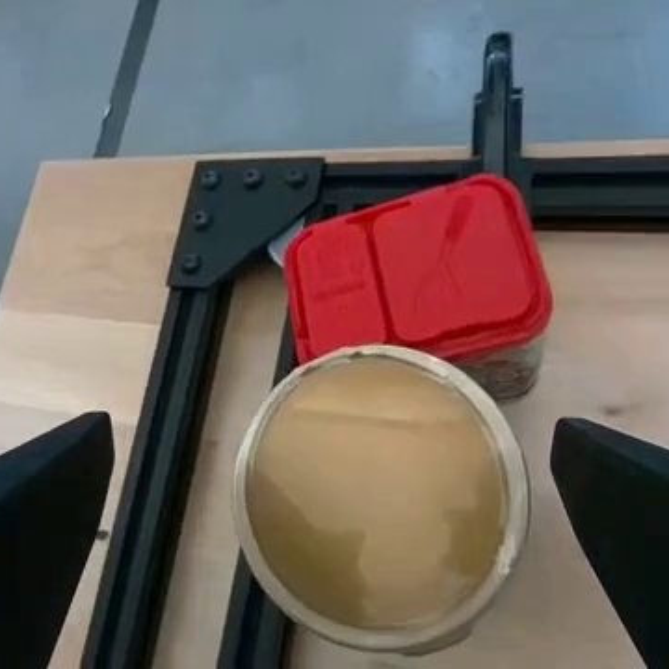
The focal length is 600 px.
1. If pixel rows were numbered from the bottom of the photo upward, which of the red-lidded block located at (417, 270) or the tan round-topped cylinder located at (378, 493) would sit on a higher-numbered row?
the red-lidded block
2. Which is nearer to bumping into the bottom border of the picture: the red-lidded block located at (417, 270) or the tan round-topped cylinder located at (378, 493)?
the tan round-topped cylinder
